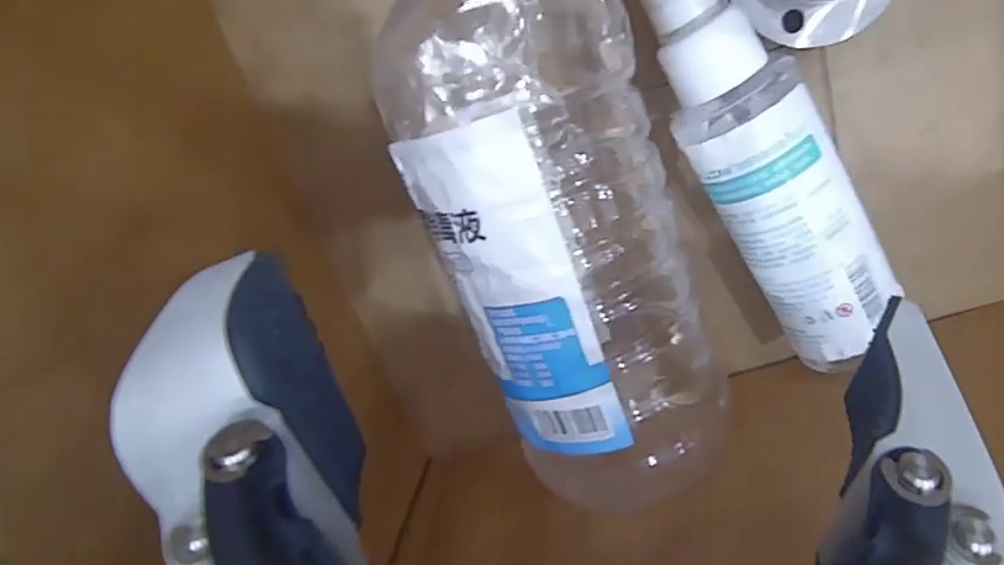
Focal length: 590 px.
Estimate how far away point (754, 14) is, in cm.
17.2
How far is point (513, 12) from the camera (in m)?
0.138
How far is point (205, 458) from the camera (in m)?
0.077
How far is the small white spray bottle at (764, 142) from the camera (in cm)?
15.9
